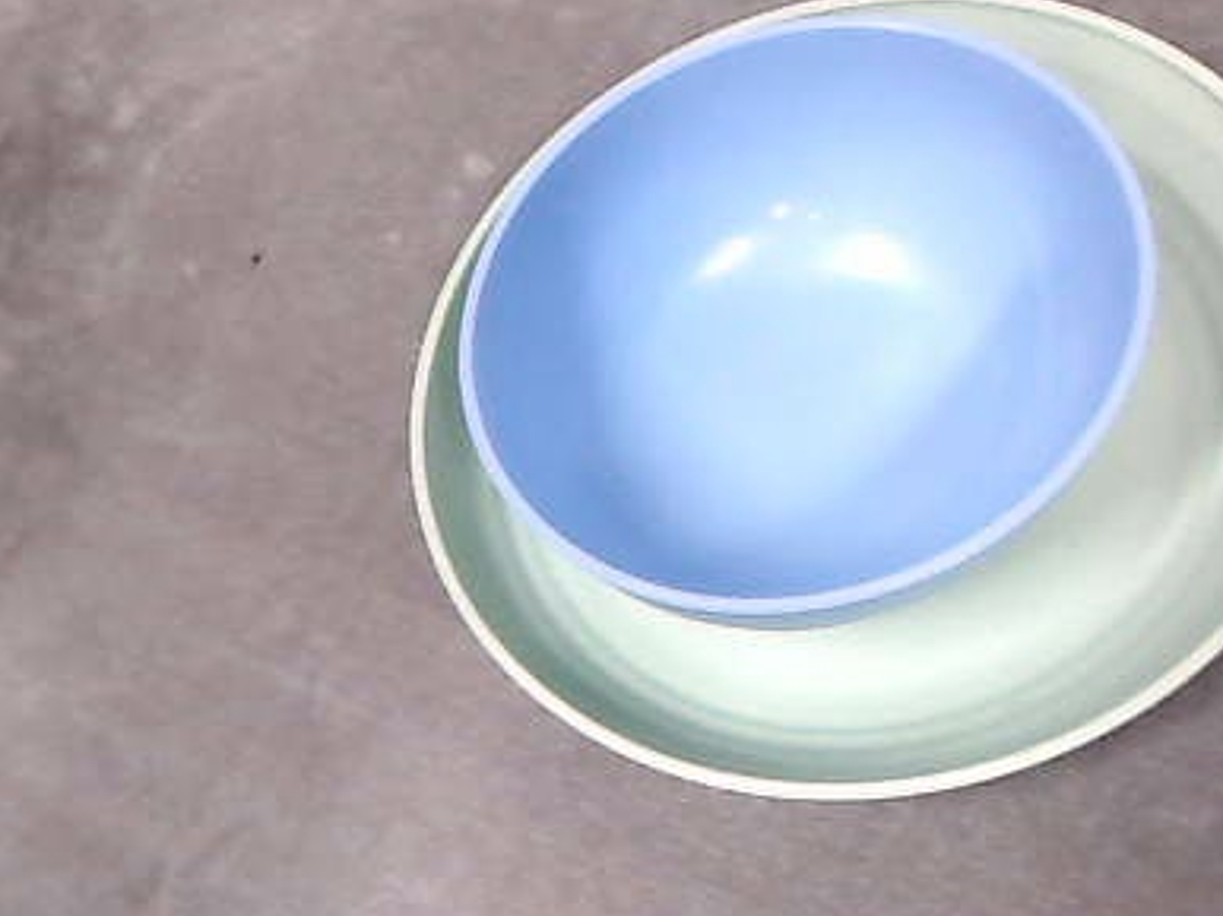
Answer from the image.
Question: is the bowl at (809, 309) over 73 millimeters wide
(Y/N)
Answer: Y

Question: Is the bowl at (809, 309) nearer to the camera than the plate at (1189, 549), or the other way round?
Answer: the plate

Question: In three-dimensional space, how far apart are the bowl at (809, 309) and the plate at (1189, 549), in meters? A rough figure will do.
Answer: about 0.11 meters

